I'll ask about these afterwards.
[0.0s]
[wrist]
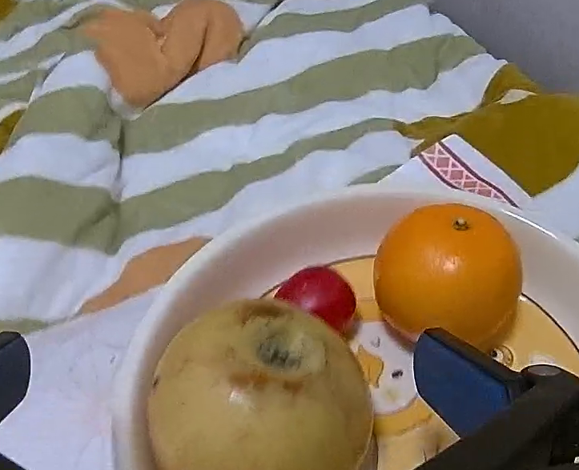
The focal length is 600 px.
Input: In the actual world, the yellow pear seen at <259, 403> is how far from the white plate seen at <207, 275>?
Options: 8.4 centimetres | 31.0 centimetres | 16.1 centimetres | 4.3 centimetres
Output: 8.4 centimetres
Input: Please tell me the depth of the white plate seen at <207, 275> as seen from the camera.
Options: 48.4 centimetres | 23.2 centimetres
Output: 23.2 centimetres
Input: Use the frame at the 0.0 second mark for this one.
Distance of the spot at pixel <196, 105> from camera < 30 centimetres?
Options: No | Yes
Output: No
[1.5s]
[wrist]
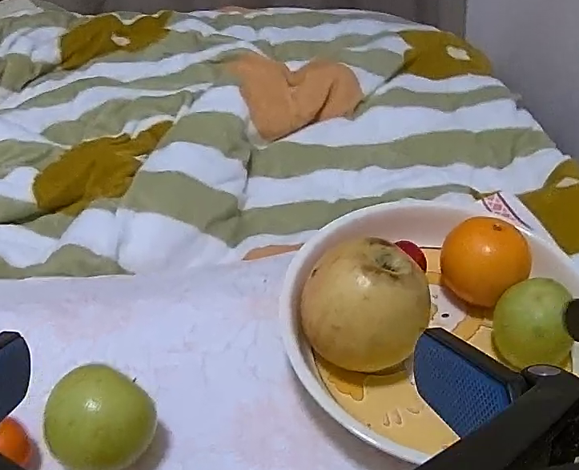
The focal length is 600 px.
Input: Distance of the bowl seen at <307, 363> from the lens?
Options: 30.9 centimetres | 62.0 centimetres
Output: 30.9 centimetres
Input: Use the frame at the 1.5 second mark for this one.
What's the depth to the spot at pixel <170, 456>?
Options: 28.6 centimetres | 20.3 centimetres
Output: 28.6 centimetres
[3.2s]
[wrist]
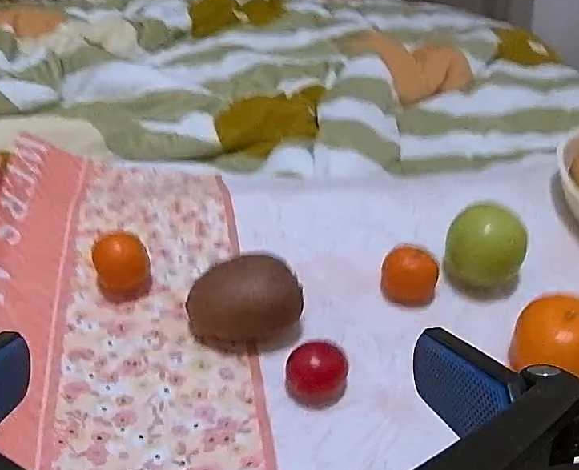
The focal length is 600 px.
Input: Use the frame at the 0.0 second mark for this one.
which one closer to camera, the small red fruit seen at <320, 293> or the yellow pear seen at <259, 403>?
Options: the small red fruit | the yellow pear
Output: the yellow pear
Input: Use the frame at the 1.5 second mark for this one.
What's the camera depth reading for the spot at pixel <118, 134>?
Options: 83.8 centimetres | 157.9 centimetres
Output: 83.8 centimetres
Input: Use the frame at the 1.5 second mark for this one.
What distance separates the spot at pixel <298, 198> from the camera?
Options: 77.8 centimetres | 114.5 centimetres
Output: 77.8 centimetres
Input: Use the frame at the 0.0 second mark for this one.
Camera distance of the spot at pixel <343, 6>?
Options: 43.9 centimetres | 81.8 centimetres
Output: 81.8 centimetres
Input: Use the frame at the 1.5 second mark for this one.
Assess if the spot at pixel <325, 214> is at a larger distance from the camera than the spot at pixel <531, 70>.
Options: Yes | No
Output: No
